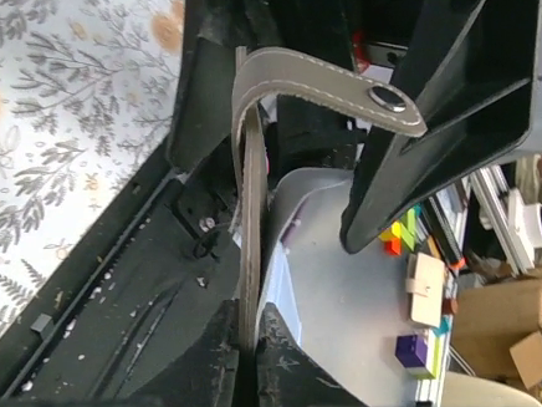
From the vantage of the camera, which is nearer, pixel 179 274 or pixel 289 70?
pixel 289 70

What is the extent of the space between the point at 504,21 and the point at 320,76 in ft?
0.26

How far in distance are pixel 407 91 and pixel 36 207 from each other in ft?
0.98

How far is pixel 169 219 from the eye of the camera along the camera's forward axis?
469 mm

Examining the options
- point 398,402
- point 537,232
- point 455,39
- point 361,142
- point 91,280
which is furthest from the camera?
point 537,232

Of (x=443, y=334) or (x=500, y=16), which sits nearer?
(x=500, y=16)

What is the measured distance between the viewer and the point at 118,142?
44.9 centimetres

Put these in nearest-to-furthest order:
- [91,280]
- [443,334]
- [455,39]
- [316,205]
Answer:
1. [455,39]
2. [91,280]
3. [316,205]
4. [443,334]

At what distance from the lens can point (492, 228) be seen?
136.5 cm

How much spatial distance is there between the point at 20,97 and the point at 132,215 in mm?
123

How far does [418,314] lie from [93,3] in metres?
0.61

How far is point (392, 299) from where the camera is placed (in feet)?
2.57

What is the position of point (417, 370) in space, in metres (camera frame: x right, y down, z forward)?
(0.211, 0.242, 0.763)

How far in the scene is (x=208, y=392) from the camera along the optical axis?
0.08 m

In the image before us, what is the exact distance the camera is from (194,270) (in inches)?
18.70

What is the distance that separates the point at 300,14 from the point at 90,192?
0.25 metres

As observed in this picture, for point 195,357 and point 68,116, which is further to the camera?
point 68,116

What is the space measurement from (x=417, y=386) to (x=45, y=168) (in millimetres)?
633

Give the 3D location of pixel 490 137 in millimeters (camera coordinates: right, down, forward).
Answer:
(76, -22, 189)

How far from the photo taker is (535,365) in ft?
9.50

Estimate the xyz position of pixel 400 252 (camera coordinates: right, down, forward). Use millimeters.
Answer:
(203, 77, 842)

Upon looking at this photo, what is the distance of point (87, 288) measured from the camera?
391 millimetres

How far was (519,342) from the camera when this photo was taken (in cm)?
283.8
